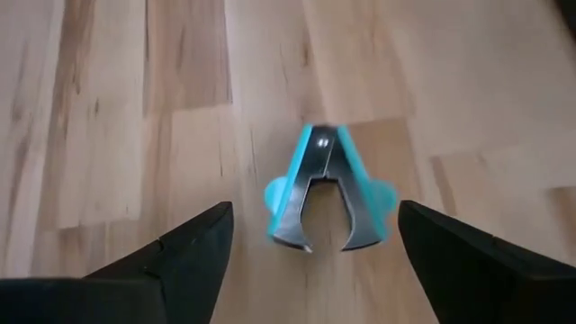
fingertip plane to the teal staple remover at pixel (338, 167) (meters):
0.015
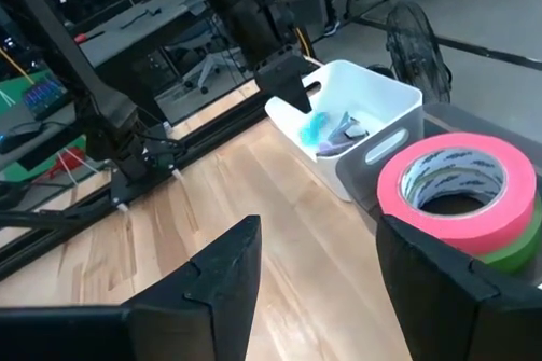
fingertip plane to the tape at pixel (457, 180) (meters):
0.209
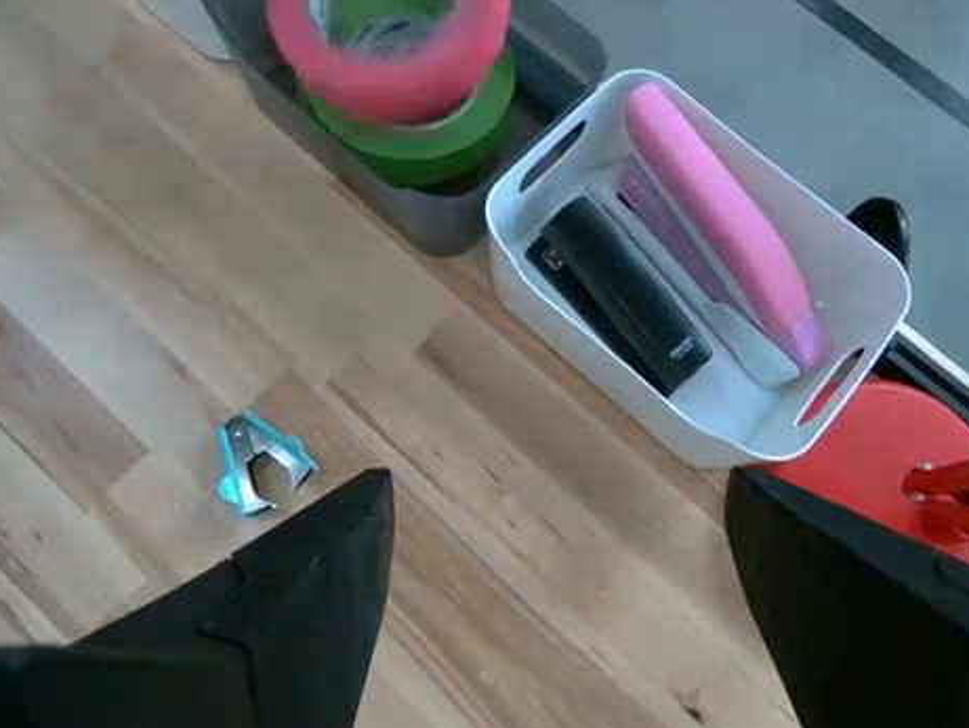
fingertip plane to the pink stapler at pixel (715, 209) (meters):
0.266
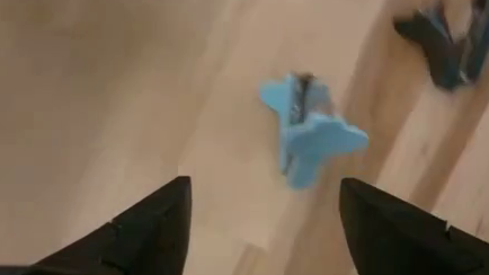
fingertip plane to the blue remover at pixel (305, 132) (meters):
0.047
